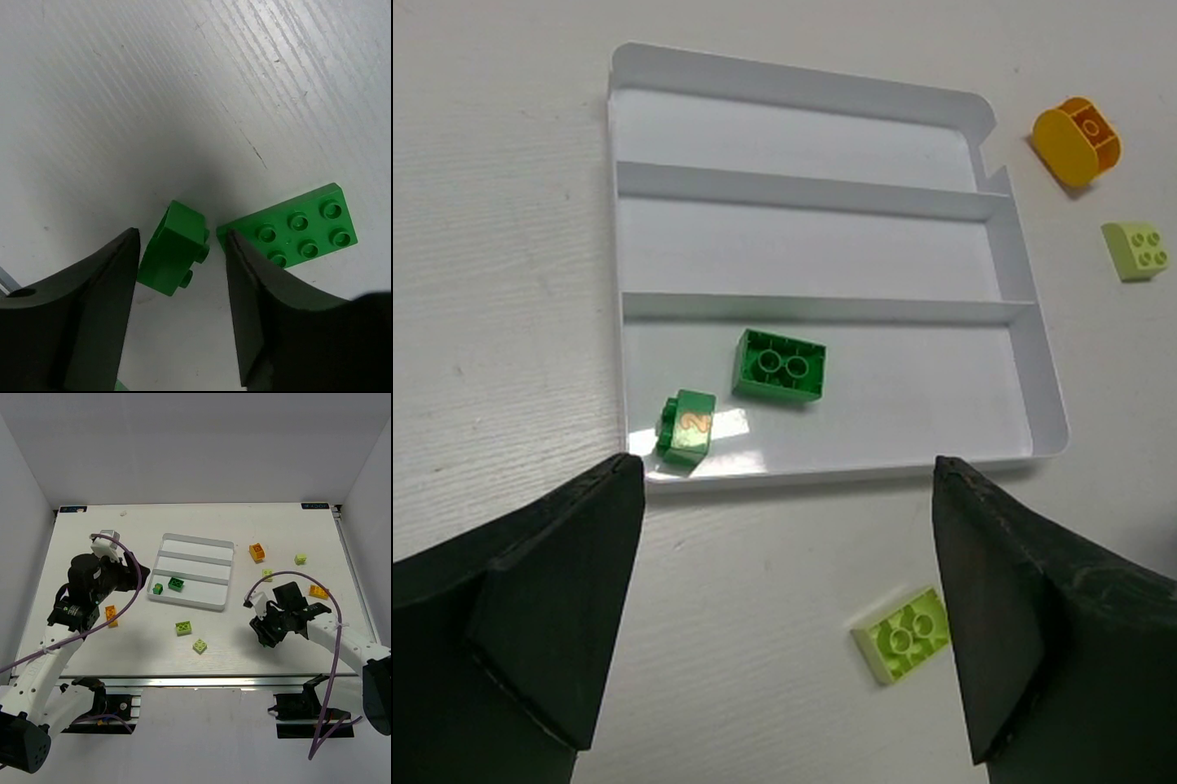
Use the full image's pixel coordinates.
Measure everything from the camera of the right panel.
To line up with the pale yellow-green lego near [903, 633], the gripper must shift right.
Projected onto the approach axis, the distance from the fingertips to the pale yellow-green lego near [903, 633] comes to 5 cm.
